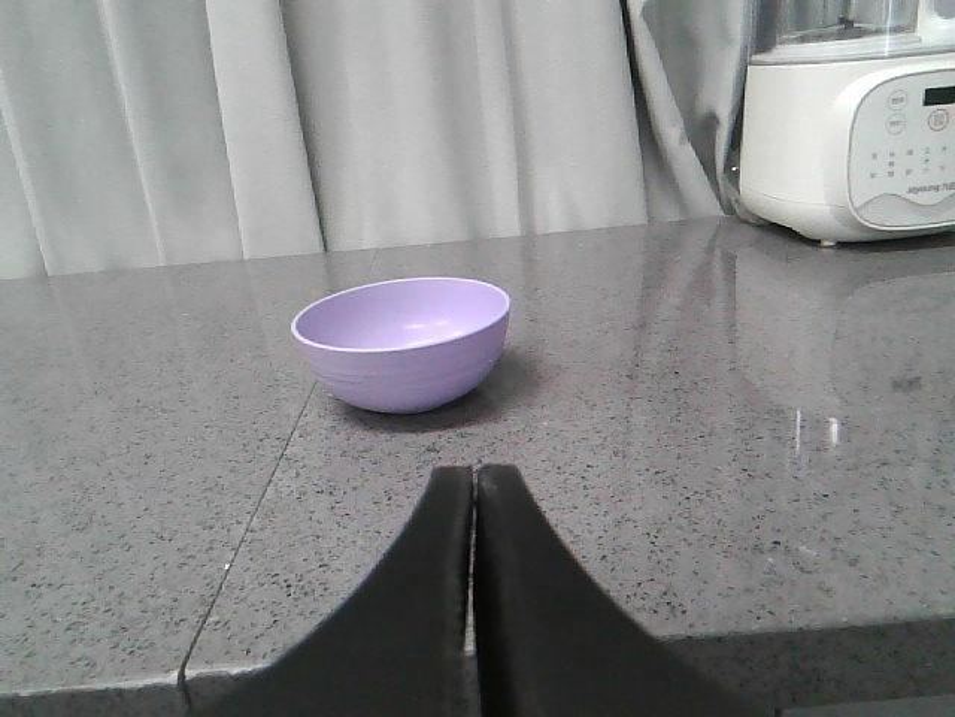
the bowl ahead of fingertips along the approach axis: 14.8 inches
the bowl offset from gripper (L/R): Left 2.5 inches
